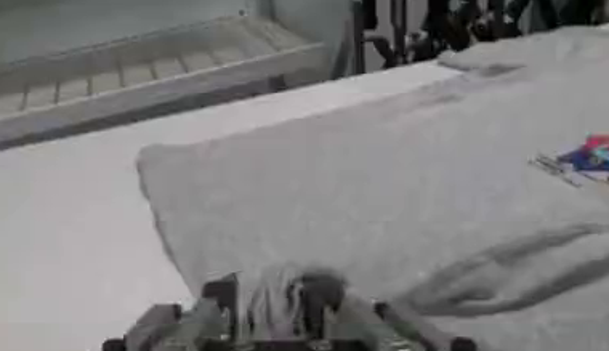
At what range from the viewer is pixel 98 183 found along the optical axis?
0.44m

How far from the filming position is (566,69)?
55.7 cm

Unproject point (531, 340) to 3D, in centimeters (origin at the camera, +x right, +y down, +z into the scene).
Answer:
(9.4, 6.9, 23.6)

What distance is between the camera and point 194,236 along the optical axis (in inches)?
13.85

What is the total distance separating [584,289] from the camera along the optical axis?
0.921 ft

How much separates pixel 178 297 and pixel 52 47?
3.385 feet

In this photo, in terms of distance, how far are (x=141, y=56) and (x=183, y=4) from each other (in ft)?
0.70

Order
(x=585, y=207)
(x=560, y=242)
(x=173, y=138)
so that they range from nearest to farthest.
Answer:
(x=560, y=242) → (x=585, y=207) → (x=173, y=138)

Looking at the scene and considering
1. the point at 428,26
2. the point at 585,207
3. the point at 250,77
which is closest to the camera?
the point at 585,207

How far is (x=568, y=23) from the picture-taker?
143.4 cm

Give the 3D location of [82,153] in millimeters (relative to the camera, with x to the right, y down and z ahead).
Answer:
(-220, -22, 500)

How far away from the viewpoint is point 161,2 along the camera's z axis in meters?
1.18

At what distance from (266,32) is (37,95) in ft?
1.58

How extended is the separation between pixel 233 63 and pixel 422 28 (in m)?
0.43

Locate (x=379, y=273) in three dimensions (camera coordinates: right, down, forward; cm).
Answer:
(4.0, 5.4, 30.3)

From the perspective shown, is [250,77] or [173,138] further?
[250,77]

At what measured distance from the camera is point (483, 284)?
266mm

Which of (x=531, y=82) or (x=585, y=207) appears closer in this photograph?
(x=585, y=207)

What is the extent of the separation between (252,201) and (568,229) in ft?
0.66

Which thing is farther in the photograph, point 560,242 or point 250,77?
point 250,77

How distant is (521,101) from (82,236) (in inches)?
15.53

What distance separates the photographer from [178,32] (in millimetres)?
1187

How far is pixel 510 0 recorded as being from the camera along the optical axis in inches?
55.29
